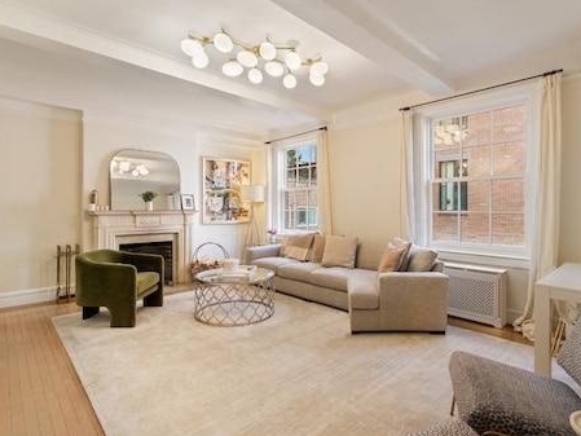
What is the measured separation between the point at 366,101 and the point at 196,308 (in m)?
3.58

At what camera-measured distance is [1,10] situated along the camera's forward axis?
7.63 feet

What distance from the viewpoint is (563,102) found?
313 centimetres

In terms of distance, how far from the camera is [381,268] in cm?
371

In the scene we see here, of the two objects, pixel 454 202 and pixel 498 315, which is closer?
pixel 498 315

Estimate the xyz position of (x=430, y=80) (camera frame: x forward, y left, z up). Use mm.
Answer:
(3463, -1481, 1454)

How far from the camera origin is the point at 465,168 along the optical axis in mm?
3967

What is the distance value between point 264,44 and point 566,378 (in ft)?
11.3

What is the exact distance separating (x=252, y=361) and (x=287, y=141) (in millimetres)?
4303

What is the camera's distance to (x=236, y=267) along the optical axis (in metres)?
4.14

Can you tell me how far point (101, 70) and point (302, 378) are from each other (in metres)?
3.57

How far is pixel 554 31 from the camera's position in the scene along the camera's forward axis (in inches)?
110

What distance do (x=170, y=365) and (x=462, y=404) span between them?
6.90 ft

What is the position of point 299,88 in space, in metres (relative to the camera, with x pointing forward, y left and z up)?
(4.19, -0.12, 1.65)

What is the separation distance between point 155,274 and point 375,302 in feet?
8.51

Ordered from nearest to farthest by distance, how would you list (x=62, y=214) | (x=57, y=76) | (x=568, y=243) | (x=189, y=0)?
1. (x=189, y=0)
2. (x=568, y=243)
3. (x=57, y=76)
4. (x=62, y=214)

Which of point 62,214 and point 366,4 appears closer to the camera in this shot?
point 366,4

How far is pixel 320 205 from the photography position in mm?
5345

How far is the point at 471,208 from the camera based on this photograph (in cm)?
394

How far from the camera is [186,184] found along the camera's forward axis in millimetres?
5763

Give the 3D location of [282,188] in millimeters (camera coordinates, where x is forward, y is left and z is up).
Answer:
(6439, 144, 584)

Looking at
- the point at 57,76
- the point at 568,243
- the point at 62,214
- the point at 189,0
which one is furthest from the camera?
the point at 62,214

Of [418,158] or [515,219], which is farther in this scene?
[418,158]
